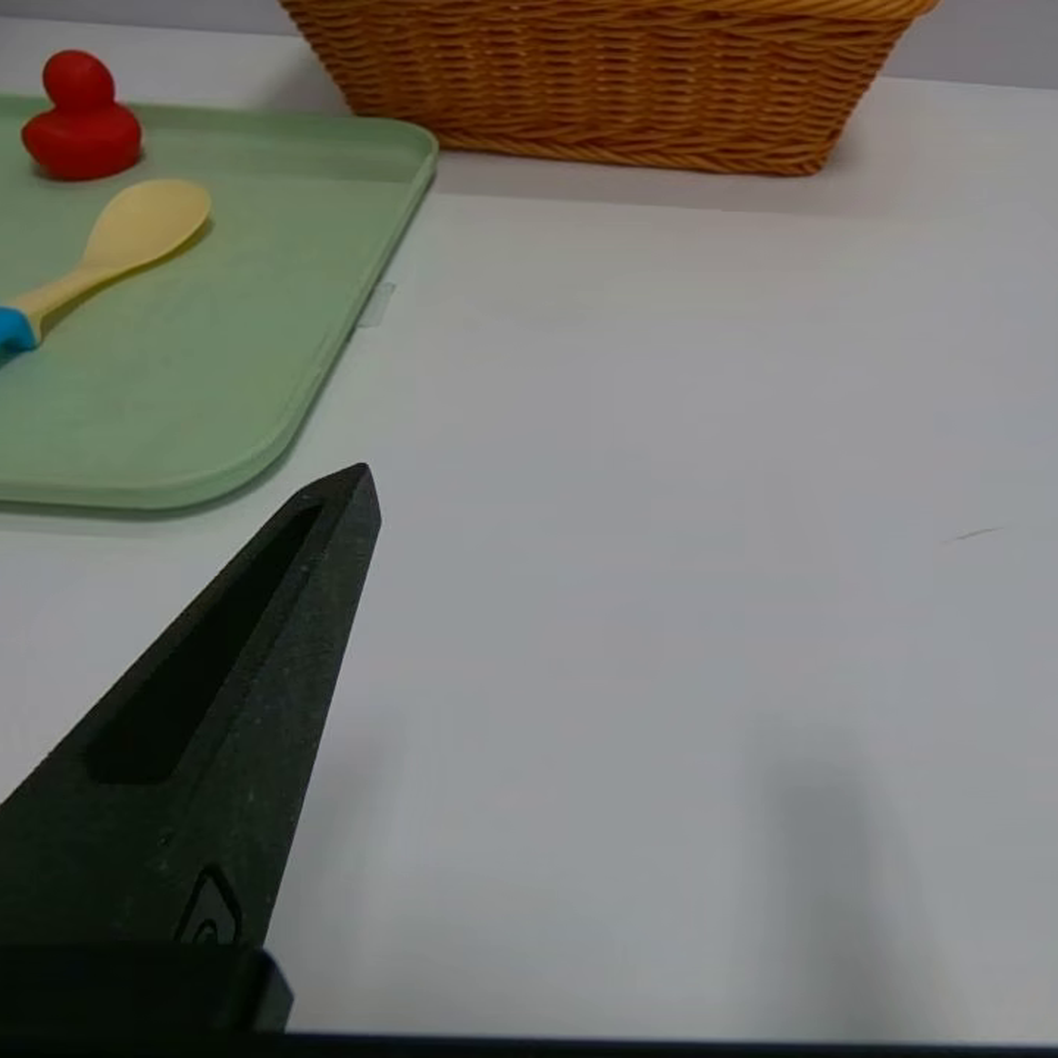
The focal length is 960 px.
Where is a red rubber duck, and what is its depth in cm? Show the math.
Pixel: (85, 134)
Edge pixels: (27, 147), (114, 98)
Span in pixels = √((114 - 27)² + (147 - 98)²) = 100 px
True span ≈ 4.1 cm
Distance = focal length × true span / span in pixels = 960 × 4.1 / 100 = 39.4 cm
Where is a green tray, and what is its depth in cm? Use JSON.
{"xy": [138, 416], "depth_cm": 28.2}
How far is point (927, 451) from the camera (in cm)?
29.3
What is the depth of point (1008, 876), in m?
0.19
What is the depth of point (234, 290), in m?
0.34
